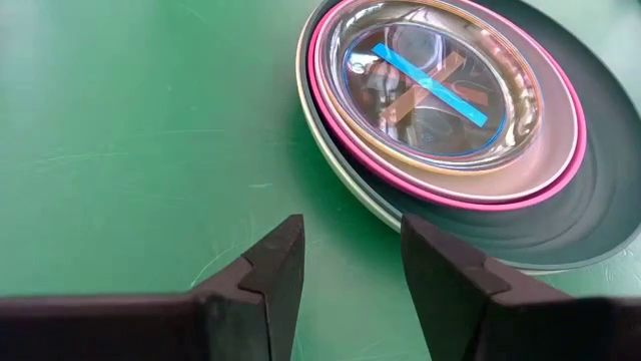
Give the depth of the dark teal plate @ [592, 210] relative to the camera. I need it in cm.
19.6 centimeters
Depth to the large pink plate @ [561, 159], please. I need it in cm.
19.9 centimeters
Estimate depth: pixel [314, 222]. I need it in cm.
19.2 centimeters
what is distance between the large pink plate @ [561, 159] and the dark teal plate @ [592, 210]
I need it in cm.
3.5 centimeters
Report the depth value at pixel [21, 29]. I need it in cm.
21.0 centimeters
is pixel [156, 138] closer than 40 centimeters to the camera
Yes
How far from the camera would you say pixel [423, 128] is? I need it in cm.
21.1 centimeters
